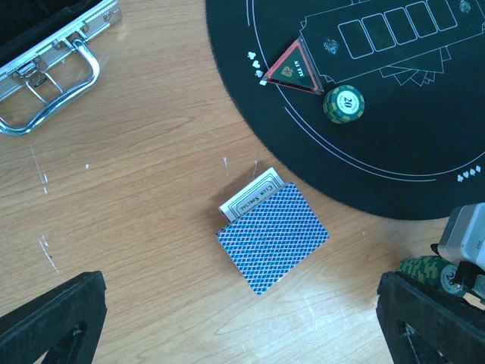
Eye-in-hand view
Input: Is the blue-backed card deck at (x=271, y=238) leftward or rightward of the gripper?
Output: right
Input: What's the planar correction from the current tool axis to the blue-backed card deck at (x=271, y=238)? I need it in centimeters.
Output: 2.6 centimetres to the right; 8.2 centimetres down
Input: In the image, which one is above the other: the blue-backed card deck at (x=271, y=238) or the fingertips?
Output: the blue-backed card deck at (x=271, y=238)
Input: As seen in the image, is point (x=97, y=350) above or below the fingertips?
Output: below
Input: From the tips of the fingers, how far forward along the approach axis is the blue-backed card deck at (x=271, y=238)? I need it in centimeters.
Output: 14.5 centimetres
